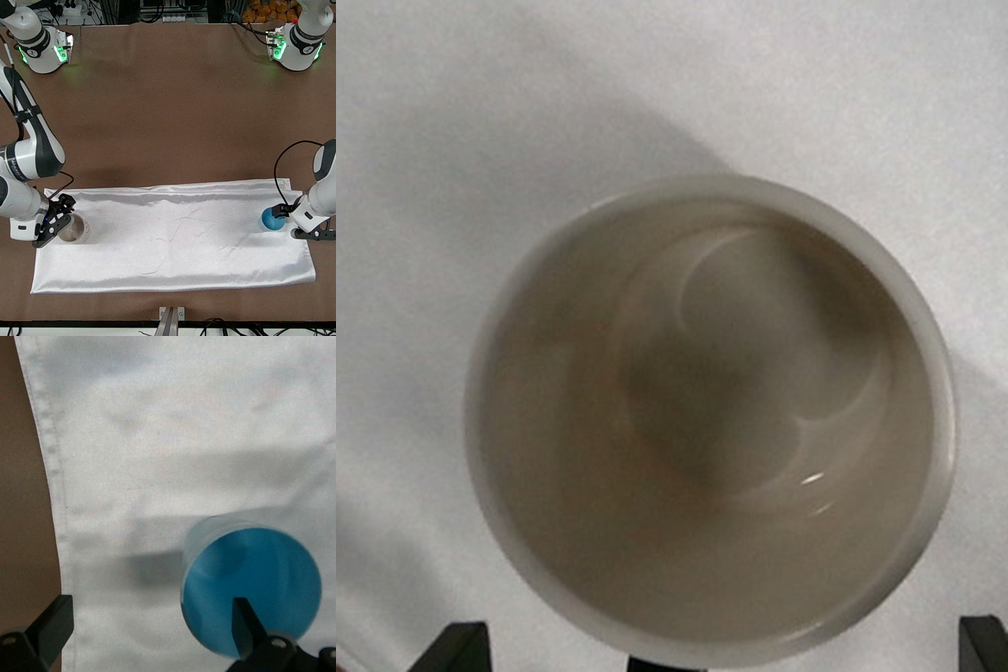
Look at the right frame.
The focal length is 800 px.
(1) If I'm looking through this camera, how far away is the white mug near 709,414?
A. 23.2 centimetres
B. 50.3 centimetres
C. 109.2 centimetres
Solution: A
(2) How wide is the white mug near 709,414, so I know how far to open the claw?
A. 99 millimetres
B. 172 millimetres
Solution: A
